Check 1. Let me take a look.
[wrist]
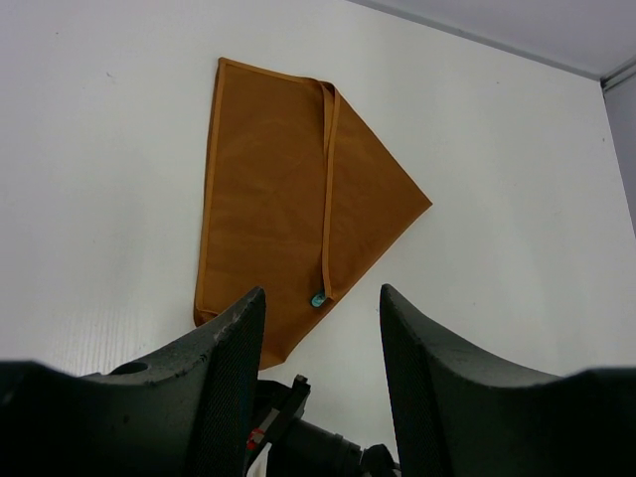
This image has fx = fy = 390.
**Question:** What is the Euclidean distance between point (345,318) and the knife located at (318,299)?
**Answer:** Approximately 4.4 centimetres.

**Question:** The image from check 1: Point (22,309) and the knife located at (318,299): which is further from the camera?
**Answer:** The knife located at (318,299).

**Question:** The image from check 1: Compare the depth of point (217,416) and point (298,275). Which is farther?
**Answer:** Point (298,275).

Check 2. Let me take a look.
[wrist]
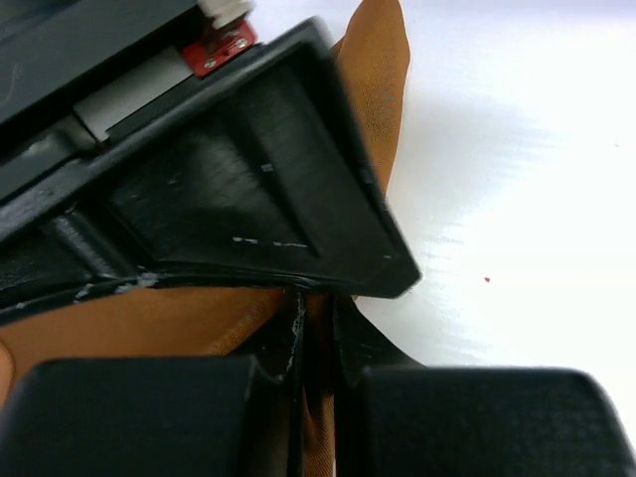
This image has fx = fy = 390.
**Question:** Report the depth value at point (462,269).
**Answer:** Approximately 15.5 centimetres.

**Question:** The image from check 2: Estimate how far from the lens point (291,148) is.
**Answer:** Approximately 9.1 centimetres.

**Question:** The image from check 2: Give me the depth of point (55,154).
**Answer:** Approximately 6.6 centimetres.

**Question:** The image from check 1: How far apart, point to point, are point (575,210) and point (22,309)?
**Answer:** Approximately 81.8 centimetres.

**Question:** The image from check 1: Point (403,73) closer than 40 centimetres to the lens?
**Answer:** No.

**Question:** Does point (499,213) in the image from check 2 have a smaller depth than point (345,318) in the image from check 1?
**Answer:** Yes.

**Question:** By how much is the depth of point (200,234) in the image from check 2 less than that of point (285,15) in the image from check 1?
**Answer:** 48.3 centimetres.

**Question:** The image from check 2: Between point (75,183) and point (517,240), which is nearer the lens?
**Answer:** Point (75,183).

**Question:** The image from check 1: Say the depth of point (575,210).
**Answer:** Approximately 69.1 centimetres.

